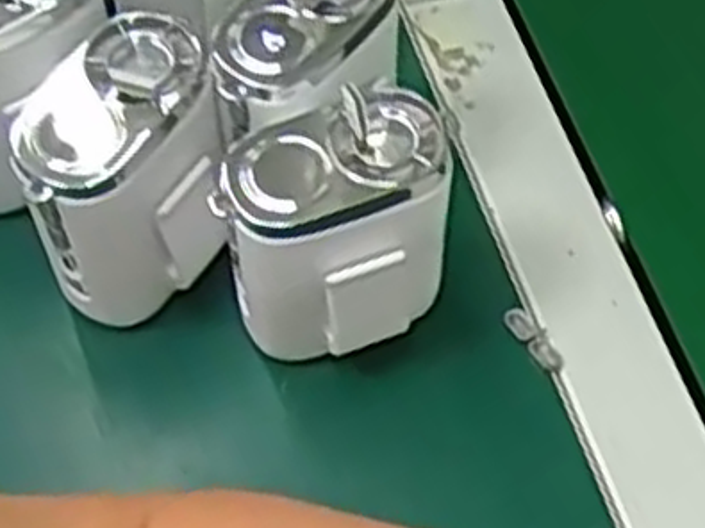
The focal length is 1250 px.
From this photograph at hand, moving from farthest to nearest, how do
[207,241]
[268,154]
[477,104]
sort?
1. [477,104]
2. [207,241]
3. [268,154]

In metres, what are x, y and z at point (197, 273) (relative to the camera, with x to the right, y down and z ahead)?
(-0.052, 0.004, 0.424)

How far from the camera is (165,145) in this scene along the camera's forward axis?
0.38m

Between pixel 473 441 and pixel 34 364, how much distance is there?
6.16 inches

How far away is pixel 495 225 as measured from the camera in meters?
0.40

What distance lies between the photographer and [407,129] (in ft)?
1.24

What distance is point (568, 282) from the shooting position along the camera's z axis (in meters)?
0.44

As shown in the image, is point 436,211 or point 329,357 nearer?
point 436,211

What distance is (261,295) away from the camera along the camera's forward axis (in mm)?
393

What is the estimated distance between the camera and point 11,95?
0.40m

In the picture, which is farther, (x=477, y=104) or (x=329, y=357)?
(x=477, y=104)

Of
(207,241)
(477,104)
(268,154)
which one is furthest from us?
(477,104)

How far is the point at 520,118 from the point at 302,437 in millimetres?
148

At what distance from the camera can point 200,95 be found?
388 millimetres

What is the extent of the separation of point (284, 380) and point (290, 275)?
56 mm

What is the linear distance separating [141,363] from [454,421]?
0.367 feet

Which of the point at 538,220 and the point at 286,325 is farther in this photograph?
the point at 538,220

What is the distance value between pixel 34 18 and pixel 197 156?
65 millimetres

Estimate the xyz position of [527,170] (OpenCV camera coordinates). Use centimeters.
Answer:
(6.5, -3.4, 46.3)

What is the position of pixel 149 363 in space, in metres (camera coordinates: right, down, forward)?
(-0.069, 0.034, 0.431)

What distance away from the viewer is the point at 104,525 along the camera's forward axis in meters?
0.29

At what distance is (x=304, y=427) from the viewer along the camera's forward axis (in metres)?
0.43

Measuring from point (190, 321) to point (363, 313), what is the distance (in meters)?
0.07
